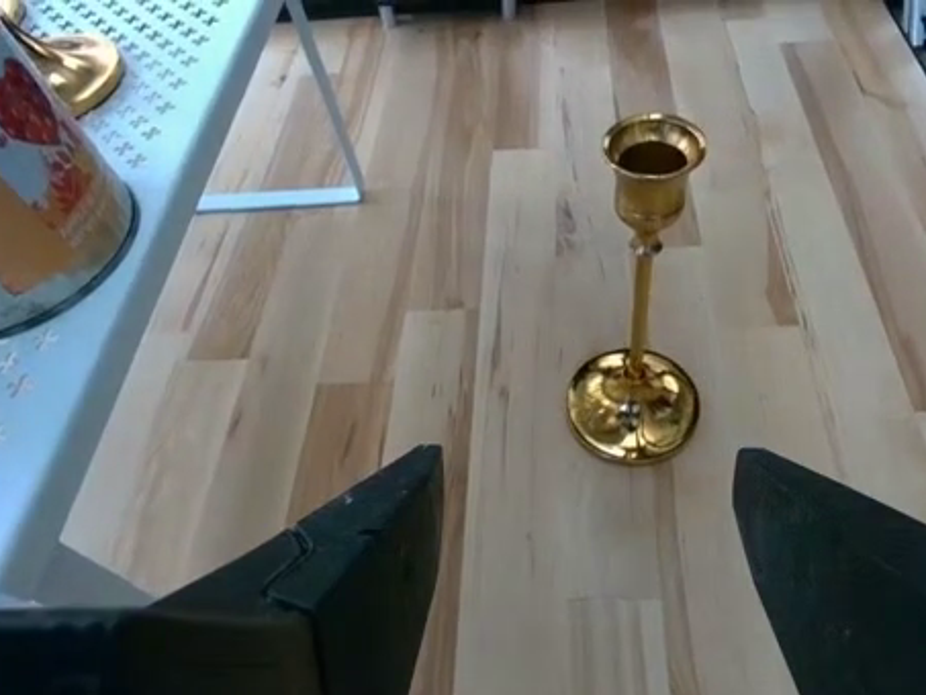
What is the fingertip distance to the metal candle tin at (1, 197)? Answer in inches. 6.9
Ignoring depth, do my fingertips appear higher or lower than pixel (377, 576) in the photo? higher
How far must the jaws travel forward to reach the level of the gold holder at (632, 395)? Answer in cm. 20.6
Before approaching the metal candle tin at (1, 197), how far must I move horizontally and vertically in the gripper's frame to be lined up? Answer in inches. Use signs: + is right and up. -5.9, +1.6
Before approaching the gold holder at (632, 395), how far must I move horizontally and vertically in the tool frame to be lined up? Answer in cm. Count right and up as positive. +3.9, -6.6
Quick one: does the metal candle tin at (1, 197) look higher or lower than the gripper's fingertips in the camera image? higher
